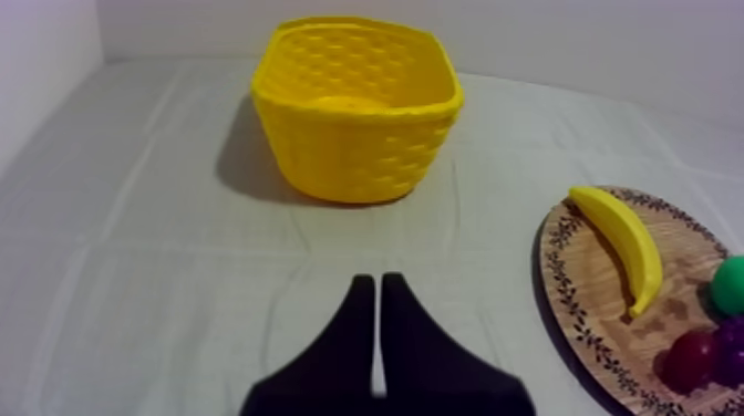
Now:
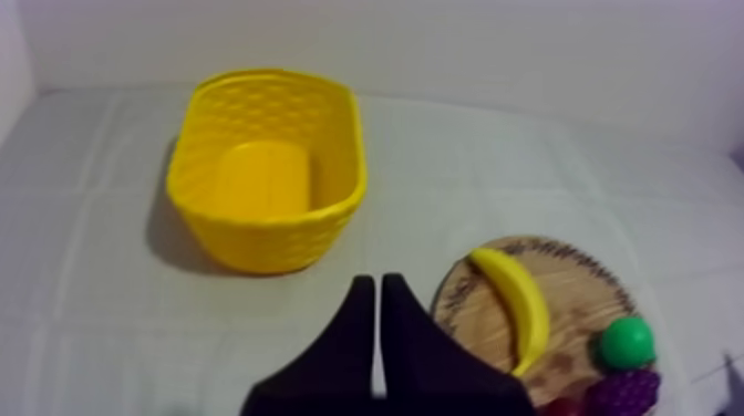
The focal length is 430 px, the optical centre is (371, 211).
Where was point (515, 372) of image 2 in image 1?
[633, 309]
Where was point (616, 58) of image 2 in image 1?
[677, 36]
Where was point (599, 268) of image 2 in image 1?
[694, 223]
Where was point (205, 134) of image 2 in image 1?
[285, 75]
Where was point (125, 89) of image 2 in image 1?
[197, 61]
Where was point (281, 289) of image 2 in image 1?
[367, 221]
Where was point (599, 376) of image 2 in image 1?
[714, 325]
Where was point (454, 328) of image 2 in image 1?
[561, 263]
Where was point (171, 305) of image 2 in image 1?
[238, 233]
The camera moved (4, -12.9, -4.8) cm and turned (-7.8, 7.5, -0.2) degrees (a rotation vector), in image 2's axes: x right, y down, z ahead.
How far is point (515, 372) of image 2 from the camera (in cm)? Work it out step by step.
Same point in image 1: (633, 309)
Lens distortion: too large to triangulate
Depth by eye: about 41.6 cm
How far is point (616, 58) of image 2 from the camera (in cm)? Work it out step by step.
Same point in image 1: (677, 36)
Lens distortion: too large to triangulate
Depth by eye: about 68.7 cm
